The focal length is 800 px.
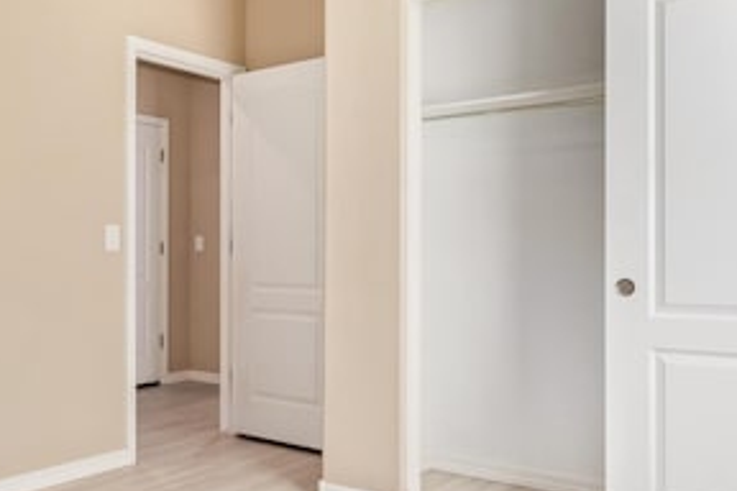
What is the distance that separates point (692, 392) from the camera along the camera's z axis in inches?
109

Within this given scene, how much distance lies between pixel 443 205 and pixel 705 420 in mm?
1608

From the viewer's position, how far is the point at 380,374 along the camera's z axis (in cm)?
333

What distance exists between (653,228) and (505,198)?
106cm

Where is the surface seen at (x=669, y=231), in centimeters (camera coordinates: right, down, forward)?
(96, -4, 279)

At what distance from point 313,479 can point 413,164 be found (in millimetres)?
1571

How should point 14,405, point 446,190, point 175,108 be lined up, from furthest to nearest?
point 175,108
point 446,190
point 14,405

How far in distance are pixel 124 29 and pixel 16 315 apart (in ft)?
5.09

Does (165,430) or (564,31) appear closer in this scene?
(564,31)

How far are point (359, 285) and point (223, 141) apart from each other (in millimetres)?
1672

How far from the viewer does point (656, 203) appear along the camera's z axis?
2.81 m

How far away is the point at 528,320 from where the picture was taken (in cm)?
378

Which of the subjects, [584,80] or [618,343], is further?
[584,80]

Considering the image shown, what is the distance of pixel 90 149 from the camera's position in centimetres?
372

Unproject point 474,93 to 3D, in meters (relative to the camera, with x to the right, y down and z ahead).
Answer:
(0.48, -0.72, 3.91)

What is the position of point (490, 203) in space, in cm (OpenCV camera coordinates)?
(54, -20, 386)

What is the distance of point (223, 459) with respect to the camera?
4.09 metres

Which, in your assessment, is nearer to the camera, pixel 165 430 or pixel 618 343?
pixel 618 343

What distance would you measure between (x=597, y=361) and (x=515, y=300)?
1.44 feet

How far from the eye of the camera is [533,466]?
376 cm

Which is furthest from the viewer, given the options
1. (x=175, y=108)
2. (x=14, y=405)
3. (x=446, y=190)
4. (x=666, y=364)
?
(x=175, y=108)

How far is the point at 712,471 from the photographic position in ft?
8.98

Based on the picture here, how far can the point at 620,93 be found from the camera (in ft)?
9.36
